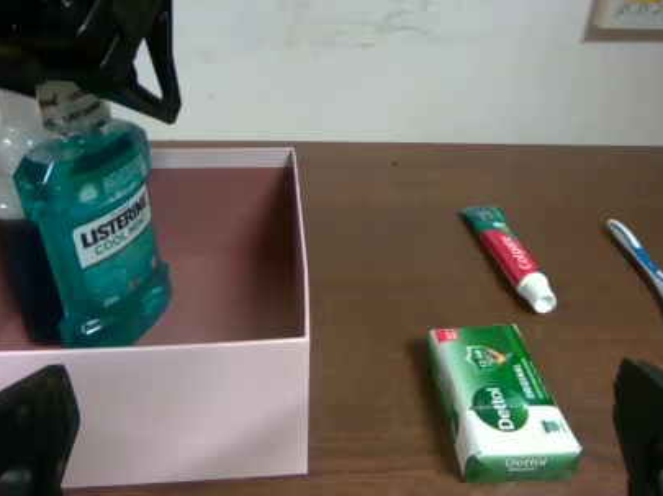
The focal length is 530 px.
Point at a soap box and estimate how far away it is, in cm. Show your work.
Location: (511, 432)
Opposite edges: (448, 419), (547, 390)
Apparent size = √((547 − 448)² + (419 − 390)²) = 103 px
Physical size ≈ 5.4 cm
Depth = focal length × physical size ÷ apparent size = 530 × 5.4 ÷ 103 = 27.8 cm
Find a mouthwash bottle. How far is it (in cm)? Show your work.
Location: (82, 171)
Opposite edges: (35, 222), (148, 203)
Apparent size = √((148 − 35)² + (222 − 203)²) = 115 px
Physical size ≈ 5.9 cm
Depth = focal length × physical size ÷ apparent size = 530 × 5.9 ÷ 115 = 27.2 cm
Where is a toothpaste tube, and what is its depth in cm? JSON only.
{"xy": [487, 220], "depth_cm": 45.9}
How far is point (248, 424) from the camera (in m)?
0.233
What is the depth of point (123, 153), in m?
0.279
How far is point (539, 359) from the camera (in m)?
0.336
